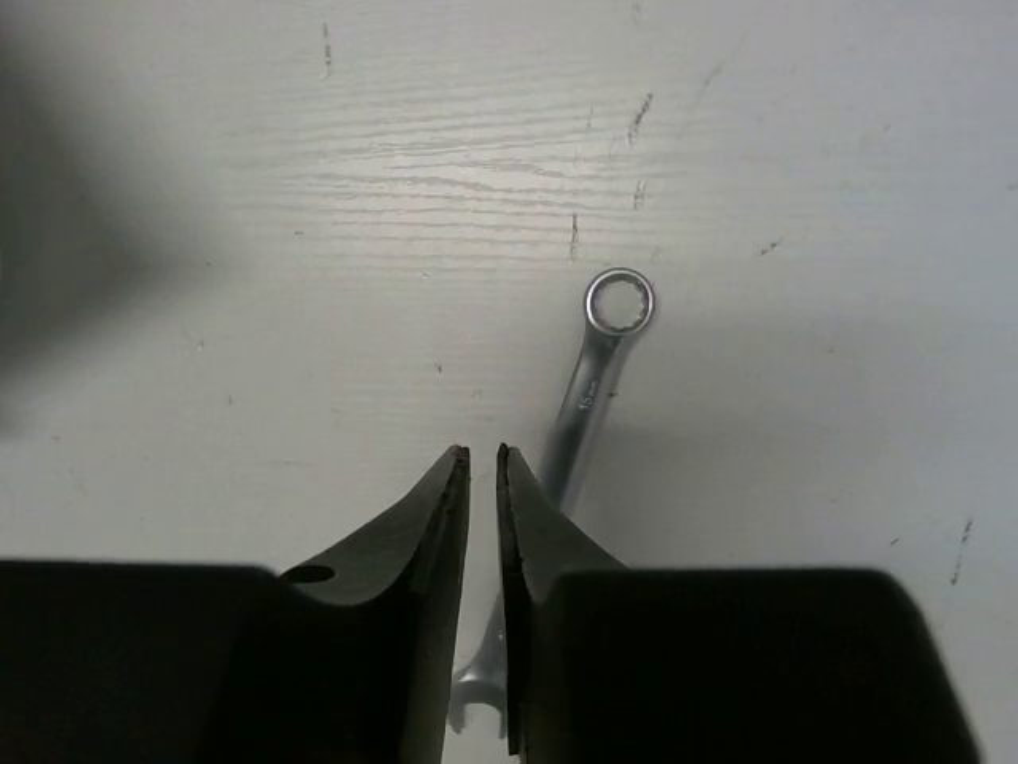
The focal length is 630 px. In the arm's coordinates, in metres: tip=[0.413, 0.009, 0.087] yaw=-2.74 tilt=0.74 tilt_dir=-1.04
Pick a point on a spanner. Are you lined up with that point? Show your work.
Spanner: at (621, 295)
Spot straight below the gripper: (517, 405)
Error right in the image ≈ 0.035 m
Error up in the image ≈ 0.039 m
Image right, in the arm's axes = (cos(yaw), sin(yaw)) = (cos(-2.74), sin(-2.74)) = (-0.920, -0.391)
Image up, in the arm's axes = (-sin(yaw), cos(yaw)) = (0.391, -0.920)
Move = error right · image right + error up · image up = 0.035 · (-0.920, -0.391) + 0.039 · (0.391, -0.920) = (-0.017, -0.050) m
Goal = tip + move = (0.413, 0.009) + (-0.017, -0.050) = (0.396, -0.041) m
Distance to move = √((-0.017)² + (-0.050)²) = 0.053 m
Lined up (within 0.02 m)? 0.053 ≥ 0.02, so no
